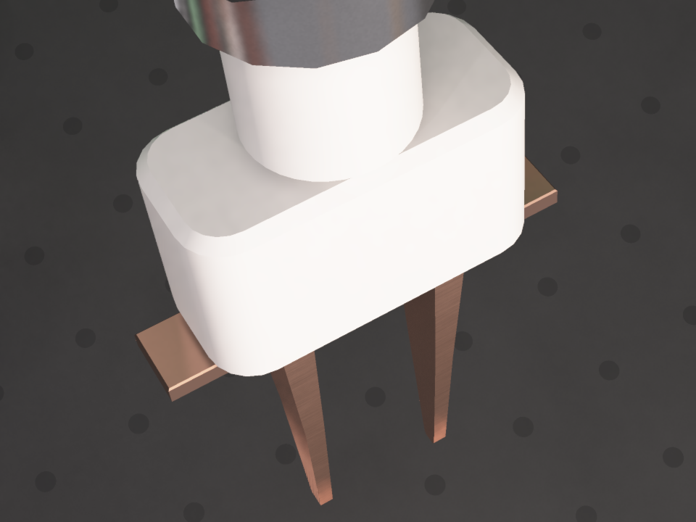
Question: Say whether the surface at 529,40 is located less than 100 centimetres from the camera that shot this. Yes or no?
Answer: Yes

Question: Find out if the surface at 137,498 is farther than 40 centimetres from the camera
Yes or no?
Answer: Yes

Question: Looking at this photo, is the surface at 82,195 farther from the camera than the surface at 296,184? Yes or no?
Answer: Yes

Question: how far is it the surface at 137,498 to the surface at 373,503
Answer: Around 10.5 centimetres

